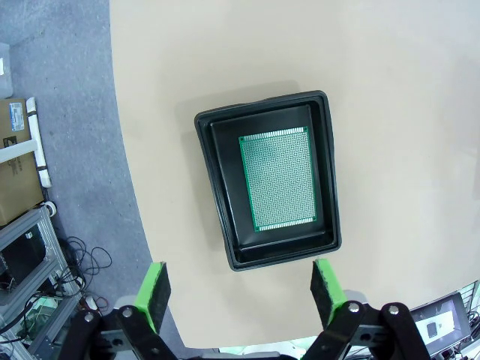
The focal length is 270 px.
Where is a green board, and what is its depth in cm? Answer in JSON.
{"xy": [275, 157], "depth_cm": 30.4}
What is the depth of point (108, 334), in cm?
9.9
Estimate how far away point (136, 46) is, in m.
0.263
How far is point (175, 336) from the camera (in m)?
1.463
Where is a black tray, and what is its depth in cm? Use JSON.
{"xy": [250, 247], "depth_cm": 33.6}
